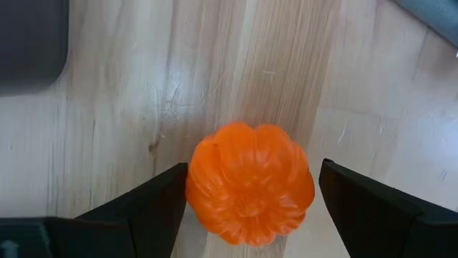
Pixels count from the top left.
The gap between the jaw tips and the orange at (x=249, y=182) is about 1in.
